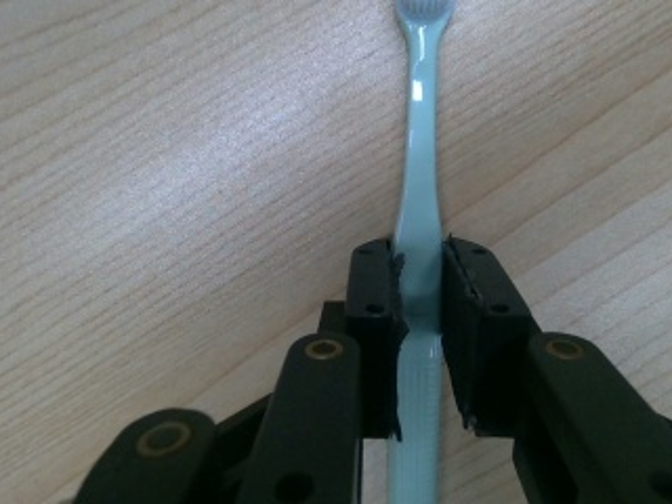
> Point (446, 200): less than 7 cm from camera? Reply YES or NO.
NO
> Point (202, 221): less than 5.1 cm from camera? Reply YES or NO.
NO
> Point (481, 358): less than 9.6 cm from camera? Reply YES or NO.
YES
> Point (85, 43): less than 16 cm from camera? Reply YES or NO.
YES
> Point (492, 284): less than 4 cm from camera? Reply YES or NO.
NO
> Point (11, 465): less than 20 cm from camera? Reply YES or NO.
YES
